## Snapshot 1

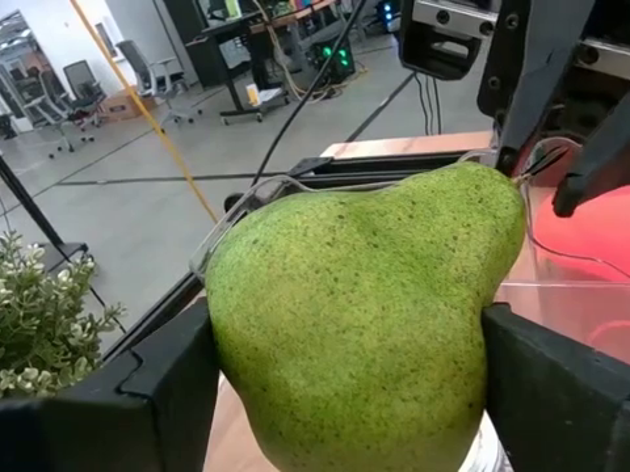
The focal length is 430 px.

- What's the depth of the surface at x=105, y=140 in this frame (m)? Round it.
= 5.4
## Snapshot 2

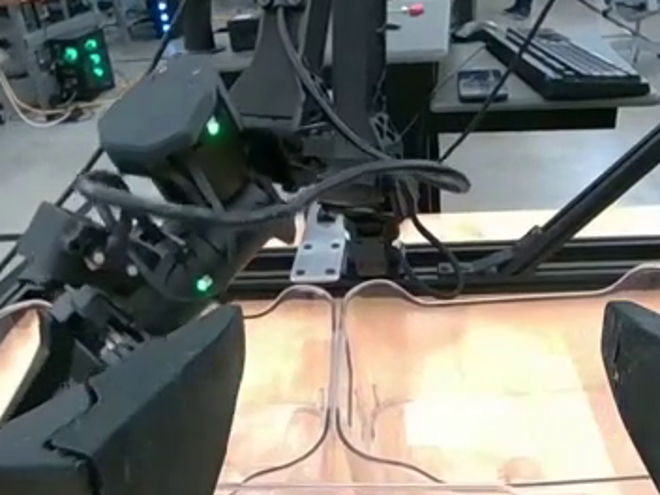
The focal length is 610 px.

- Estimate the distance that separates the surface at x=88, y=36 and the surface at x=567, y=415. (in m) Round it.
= 5.1
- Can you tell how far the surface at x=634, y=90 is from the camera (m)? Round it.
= 0.9
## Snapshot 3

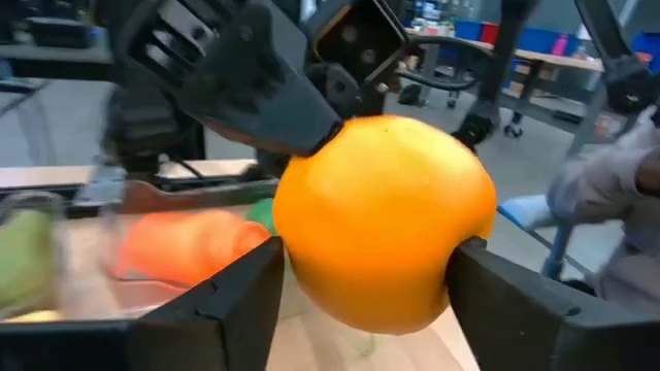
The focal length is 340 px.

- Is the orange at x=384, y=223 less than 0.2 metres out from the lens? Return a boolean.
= True
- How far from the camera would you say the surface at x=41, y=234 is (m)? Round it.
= 0.3
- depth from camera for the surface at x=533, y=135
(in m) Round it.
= 3.5
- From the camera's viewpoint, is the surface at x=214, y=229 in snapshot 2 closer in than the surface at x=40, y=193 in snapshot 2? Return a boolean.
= True
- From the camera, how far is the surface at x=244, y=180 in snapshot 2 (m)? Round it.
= 0.4
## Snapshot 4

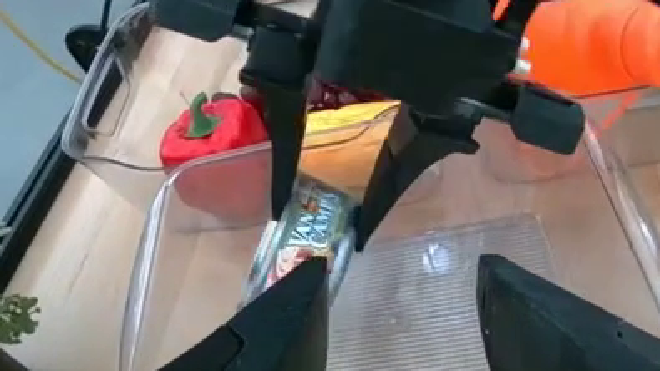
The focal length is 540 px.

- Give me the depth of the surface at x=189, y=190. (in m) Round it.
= 0.4
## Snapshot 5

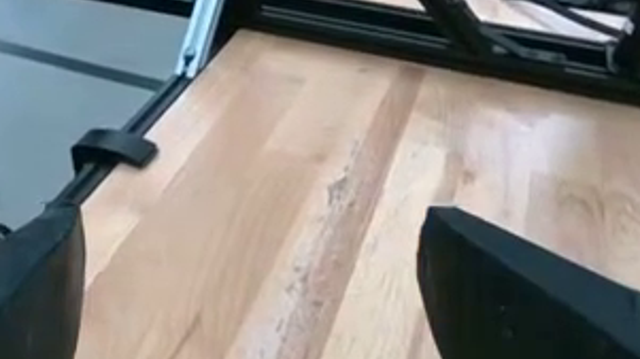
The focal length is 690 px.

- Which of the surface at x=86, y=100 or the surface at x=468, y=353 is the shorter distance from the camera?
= surface at x=468, y=353
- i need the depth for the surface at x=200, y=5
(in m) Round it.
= 0.6
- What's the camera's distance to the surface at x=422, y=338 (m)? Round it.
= 0.4
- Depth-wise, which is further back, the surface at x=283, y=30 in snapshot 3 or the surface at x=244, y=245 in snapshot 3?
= surface at x=244, y=245 in snapshot 3
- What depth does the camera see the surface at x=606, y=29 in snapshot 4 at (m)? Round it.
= 0.3
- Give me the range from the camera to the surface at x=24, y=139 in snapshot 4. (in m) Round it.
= 2.1
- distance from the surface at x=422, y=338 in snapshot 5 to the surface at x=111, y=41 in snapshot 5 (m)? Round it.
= 2.2
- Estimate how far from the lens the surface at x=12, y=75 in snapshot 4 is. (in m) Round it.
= 2.4
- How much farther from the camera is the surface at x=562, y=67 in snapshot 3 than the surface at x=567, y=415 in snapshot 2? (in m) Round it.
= 2.2
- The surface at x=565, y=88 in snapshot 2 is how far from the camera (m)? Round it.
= 0.9
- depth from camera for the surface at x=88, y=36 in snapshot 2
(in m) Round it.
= 4.8
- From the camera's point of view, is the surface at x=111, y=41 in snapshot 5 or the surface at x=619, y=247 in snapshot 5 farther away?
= surface at x=111, y=41 in snapshot 5
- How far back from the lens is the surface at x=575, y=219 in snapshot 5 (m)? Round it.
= 0.5
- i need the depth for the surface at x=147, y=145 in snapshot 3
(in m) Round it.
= 0.4
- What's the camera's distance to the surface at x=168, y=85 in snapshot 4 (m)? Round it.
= 0.5
